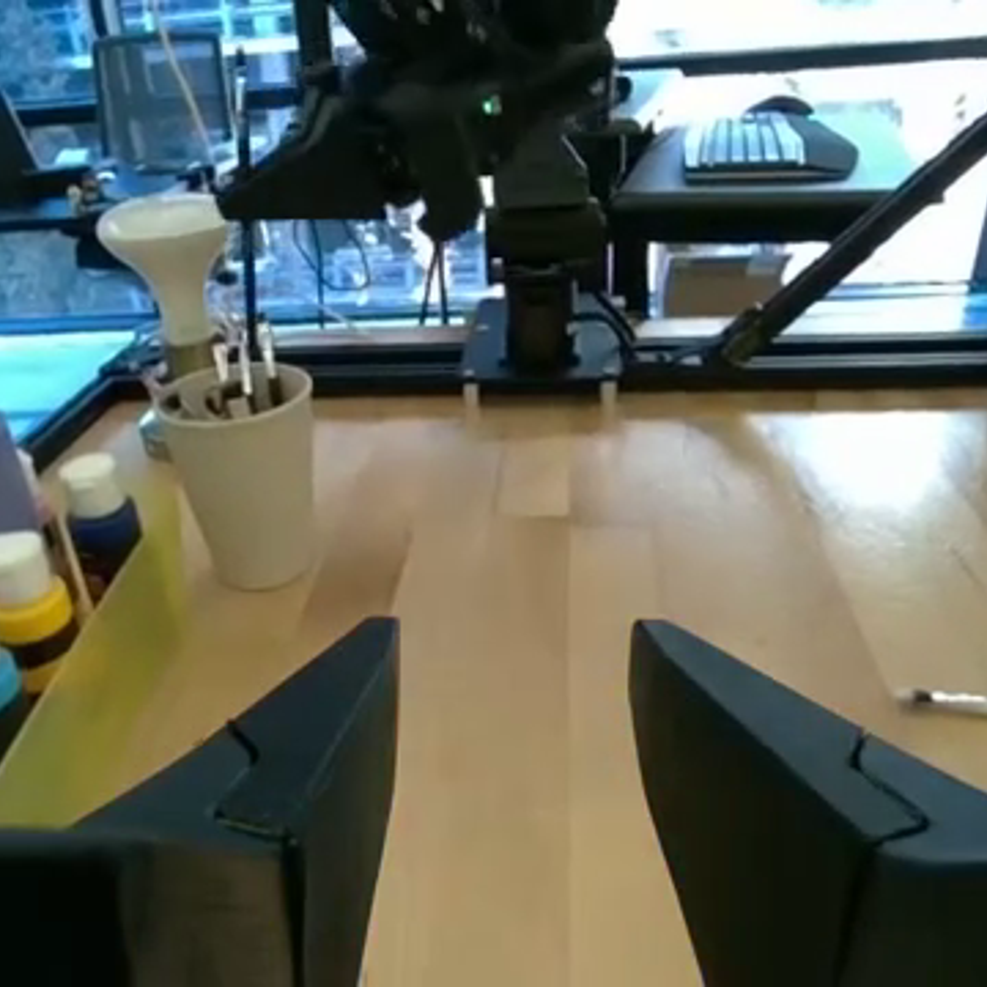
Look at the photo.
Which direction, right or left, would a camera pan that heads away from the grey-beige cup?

right

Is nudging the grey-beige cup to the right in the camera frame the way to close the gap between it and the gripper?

yes

